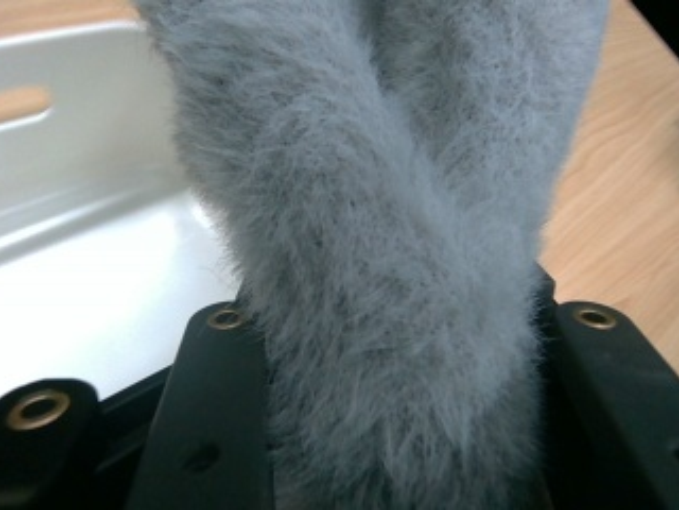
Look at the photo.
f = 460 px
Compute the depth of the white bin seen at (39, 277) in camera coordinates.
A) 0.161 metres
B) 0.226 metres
B
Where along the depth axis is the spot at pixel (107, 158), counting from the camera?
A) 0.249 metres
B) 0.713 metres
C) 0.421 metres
A
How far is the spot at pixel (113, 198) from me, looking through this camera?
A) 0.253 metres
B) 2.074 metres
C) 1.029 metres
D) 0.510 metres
A
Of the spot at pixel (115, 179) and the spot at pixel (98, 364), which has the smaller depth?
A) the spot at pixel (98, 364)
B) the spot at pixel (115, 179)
A
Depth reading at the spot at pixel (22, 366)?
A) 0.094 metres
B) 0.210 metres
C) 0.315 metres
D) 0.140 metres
B
